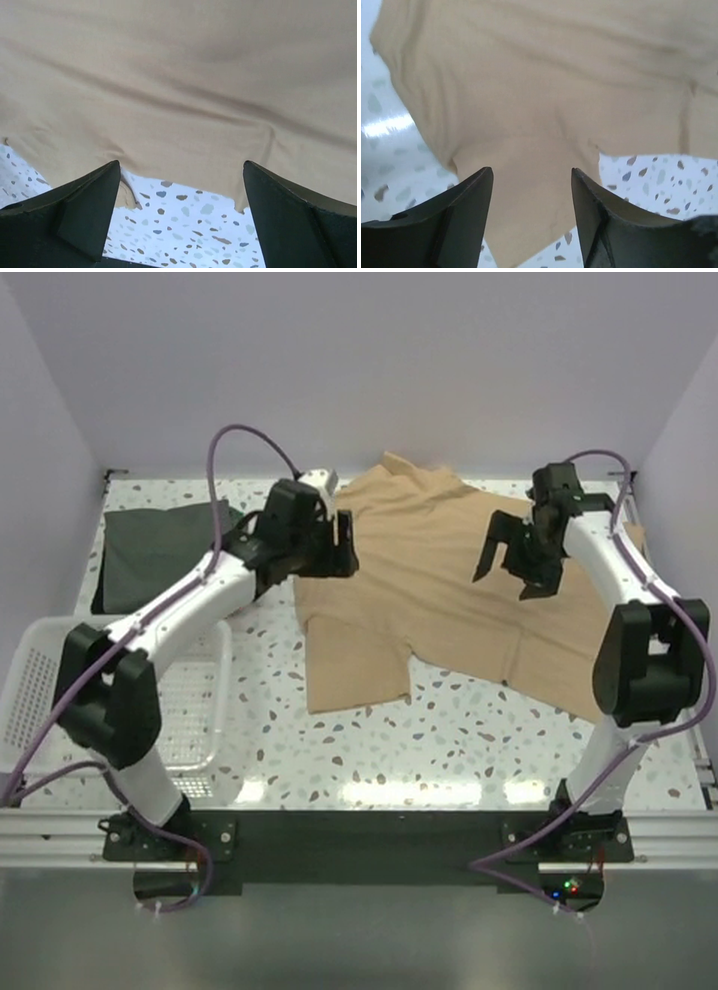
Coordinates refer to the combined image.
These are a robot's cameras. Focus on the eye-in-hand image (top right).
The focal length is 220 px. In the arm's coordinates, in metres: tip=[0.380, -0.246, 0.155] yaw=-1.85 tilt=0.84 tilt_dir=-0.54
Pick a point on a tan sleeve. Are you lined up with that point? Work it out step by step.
Tan sleeve: at (529, 185)
Going straight down, the gripper lands at: (505, 150)
Gap right in the image ≈ 0.032 m
Gap up in the image ≈ -0.048 m
Image right, in the arm's axes = (cos(yaw), sin(yaw)) = (cos(-1.85), sin(-1.85)) = (-0.276, -0.961)
Image up, in the arm's axes = (-sin(yaw), cos(yaw)) = (0.961, -0.276)
Move = gap right · image right + gap up · image up = 0.032 · (-0.276, -0.961) + (-0.048) · (0.961, -0.276) = (-0.055, -0.018) m
Target = tip + move = (0.380, -0.246) + (-0.055, -0.018) = (0.325, -0.264) m
Length of the move = √((-0.055)² + (-0.018)²) = 0.058 m
Lined up (within 0.02 m)? 0.058 ≥ 0.02, so no
